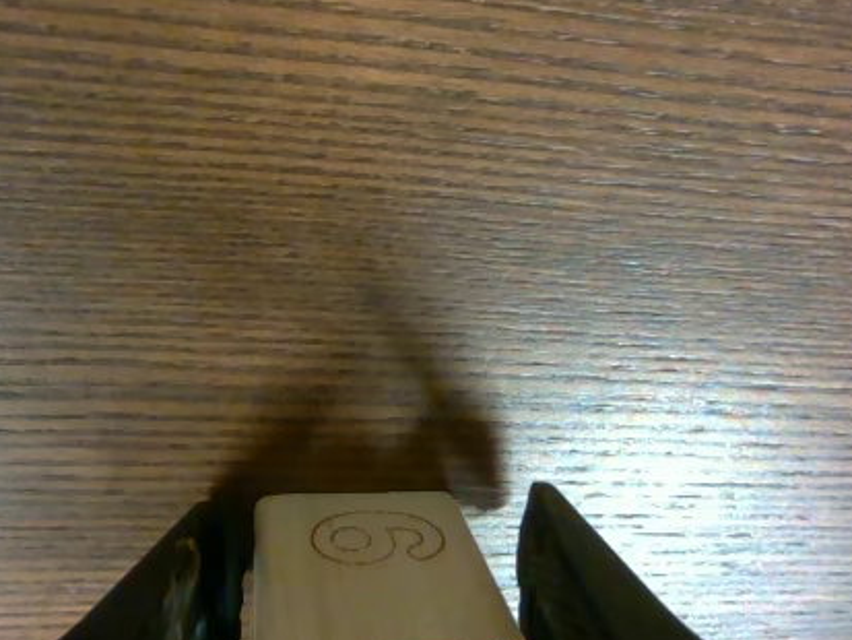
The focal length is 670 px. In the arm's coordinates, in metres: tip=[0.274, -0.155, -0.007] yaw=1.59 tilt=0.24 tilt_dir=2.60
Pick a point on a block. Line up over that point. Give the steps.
Block: at (376, 587)
Spot straight below the gripper: (349, 535)
Offset right in the image: about 0.001 m
Offset up in the image: about 0.004 m
Image right, in the arm's axes = (cos(yaw), sin(yaw)) = (cos(1.59), sin(1.59)) = (-0.019, 1.000)
Image up, in the arm's axes = (-sin(yaw), cos(yaw)) = (-1.000, -0.019)
Move = offset right * image right + offset up * image up = 0.001 * (-0.019, 1.000) + 0.004 * (-1.000, -0.019) = (-0.004, 0.001) m
New position = tip + move = (0.274, -0.155) + (-0.004, 0.001) = (0.270, -0.154) m
Distance to move = sqrt((-0.004)^2 + 0.001^2) = 0.004 m
Lined up before moving (within 0.02 m)? 0.004 < 0.02, so yes
